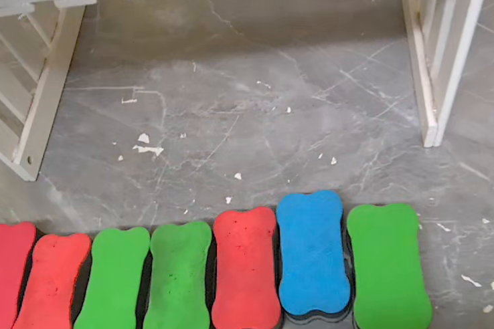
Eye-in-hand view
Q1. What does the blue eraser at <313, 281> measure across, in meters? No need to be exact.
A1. Roughly 0.03m.

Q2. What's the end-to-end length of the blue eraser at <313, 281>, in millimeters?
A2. Roughly 68mm.

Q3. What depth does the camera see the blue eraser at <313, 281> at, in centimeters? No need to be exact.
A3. Roughly 25cm.

